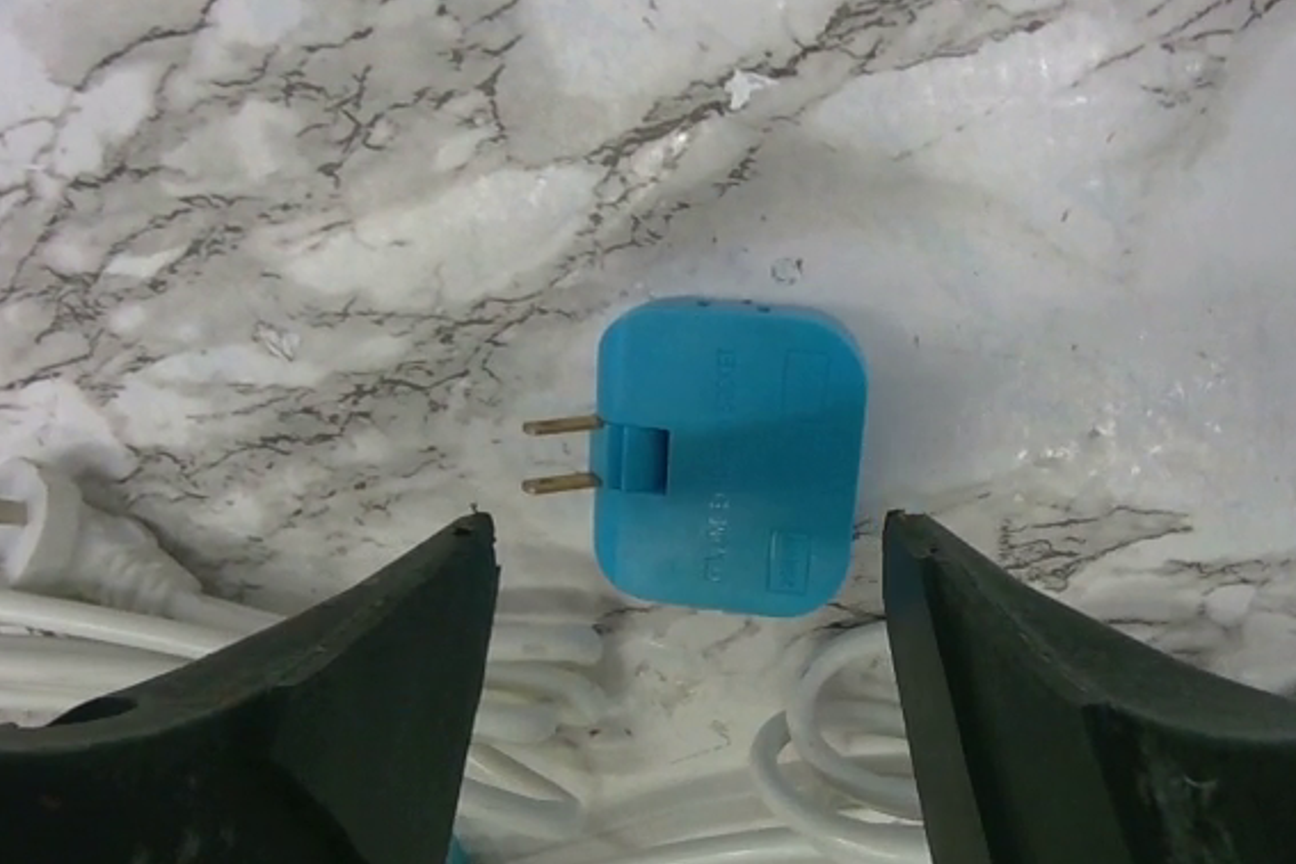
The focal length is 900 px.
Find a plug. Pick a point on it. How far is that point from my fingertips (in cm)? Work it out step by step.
Where the fingertips would meet: at (694, 540), depth: about 14.9 cm
Plug: at (725, 428), depth: about 18.3 cm
Ahead = object depth - fingertip depth = 18.3 - 14.9 = 3.4 cm
Right of the fingertips: about 0.5 cm
Down from the fingertips: about -1.8 cm
Total distance = sqrt(ahead^2 + right^2 + down^2) = sqrt(3.4^2 + 0.5^2 + (-1.8)^2) = 3.9 cm
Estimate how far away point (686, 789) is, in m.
0.227
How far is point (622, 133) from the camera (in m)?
0.187
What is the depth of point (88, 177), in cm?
20.7
